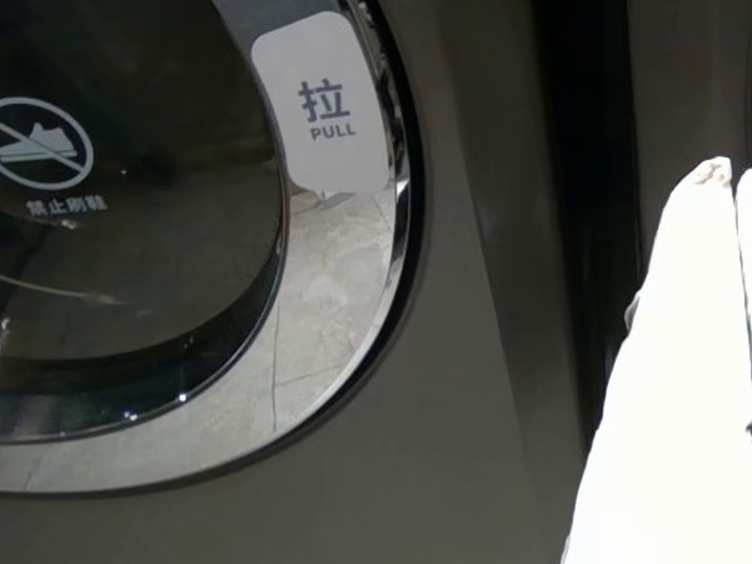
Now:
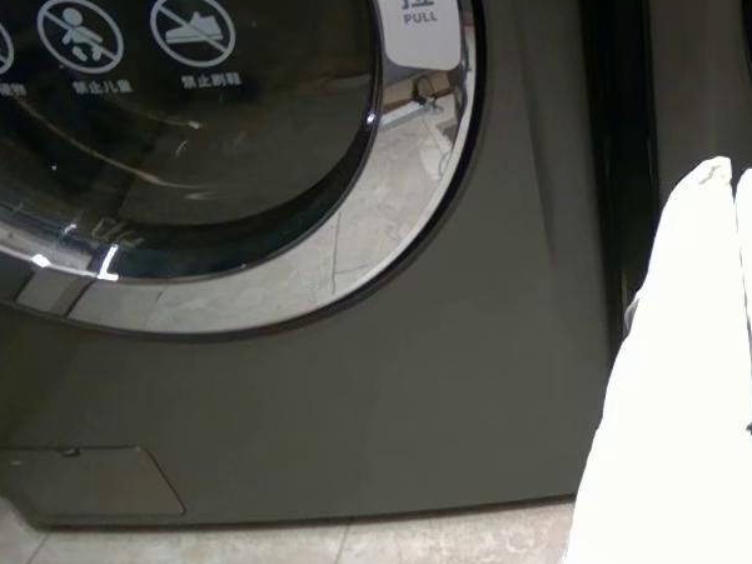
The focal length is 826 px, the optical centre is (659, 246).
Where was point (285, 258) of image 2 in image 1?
[191, 403]
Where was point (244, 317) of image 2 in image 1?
[135, 474]
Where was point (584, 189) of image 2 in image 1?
[556, 317]
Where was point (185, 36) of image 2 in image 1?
[26, 153]
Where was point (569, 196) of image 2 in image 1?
[537, 327]
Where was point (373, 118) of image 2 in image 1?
[283, 238]
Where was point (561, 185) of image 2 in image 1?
[525, 316]
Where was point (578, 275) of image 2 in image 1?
[550, 412]
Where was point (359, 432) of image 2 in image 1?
out of view
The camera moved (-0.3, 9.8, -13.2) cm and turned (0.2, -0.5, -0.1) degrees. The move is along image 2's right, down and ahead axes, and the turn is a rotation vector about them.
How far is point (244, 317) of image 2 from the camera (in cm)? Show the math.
Match in image 1: (135, 474)
Lens distortion: small
Without the rotation = (135, 474) rotated by (-0.2, 0.5, 0.1) degrees = (144, 475)
Shift in y = 475 − 317 = 158 px
Pixels from centre = 475 − 246 = 229 px
Depth = (focal length × move down − pixels from centre × move ahead) / shift = (826 × 9.8 − 229 × (-13.2)) / 158 = (8094.8 − (-3022.8)) / 158 = 11117.6 / 158 = 70.4 cm
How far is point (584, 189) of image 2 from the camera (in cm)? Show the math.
Match in image 1: (556, 317)
Lens distortion: small
Without the rotation = (556, 317) rotated by (-0.2, 0.5, 0.1) degrees = (563, 320)
Shift in y = 320 − 189 = 131 px
Pixels from centre = 320 − 246 = 74 px
Depth = (focal length × move down − pixels from centre × move ahead) / shift = (826 × 9.8 − 74 × (-13.2)) / 131 = (8094.8 − (-976.8)) / 131 = 9071.6 / 131 = 69.2 cm
